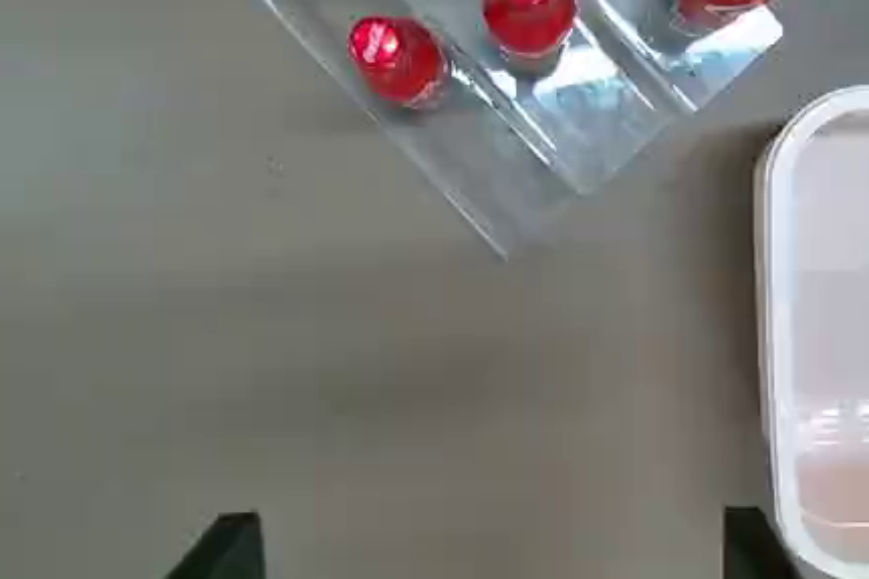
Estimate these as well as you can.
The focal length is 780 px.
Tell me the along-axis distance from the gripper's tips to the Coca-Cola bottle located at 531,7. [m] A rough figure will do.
approx. 0.22 m
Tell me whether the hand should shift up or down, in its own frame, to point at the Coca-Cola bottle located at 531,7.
up
